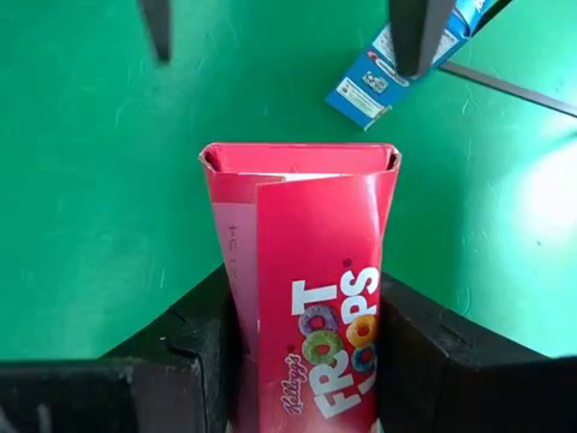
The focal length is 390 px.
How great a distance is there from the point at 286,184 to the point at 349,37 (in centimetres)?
32.0

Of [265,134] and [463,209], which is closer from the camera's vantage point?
[265,134]

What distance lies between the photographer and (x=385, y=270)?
12.03 inches

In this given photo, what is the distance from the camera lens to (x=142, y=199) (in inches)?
10.37

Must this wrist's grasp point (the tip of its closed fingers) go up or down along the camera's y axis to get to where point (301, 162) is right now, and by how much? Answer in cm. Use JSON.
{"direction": "up", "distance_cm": 2.8}

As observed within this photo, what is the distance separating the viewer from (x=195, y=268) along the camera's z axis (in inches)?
10.40

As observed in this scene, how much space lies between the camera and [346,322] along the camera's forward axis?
0.250 feet

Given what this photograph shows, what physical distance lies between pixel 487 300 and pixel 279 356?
0.30 meters

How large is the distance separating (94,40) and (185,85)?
0.242ft

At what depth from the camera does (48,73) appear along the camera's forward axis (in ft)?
0.86

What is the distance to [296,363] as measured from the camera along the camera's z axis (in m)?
0.08

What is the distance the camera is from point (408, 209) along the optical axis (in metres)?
0.32

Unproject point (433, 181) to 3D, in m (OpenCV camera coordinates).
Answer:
(0.123, -0.030, 0.337)

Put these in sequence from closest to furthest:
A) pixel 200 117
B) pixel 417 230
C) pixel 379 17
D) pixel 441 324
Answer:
pixel 441 324
pixel 200 117
pixel 417 230
pixel 379 17

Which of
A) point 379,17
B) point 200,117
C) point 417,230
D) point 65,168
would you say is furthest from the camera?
point 379,17

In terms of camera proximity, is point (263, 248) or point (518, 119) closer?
point (263, 248)

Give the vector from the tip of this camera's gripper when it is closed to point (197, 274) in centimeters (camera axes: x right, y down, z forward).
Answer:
(-6.7, 2.2, 15.4)

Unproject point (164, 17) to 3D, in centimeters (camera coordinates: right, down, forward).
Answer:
(-2.9, -4.7, 9.0)

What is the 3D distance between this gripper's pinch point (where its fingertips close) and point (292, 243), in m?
0.04

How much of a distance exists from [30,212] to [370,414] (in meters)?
0.25

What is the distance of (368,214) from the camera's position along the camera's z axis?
7.3cm

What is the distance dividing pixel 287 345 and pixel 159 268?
0.20 metres

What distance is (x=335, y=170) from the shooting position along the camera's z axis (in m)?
0.07

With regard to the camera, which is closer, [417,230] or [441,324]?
[441,324]

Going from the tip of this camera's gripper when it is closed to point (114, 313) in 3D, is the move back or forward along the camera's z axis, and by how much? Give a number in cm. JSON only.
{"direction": "forward", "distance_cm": 13.4}

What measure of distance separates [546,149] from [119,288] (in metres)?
0.40

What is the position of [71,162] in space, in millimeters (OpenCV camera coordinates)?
(-147, -36, 255)
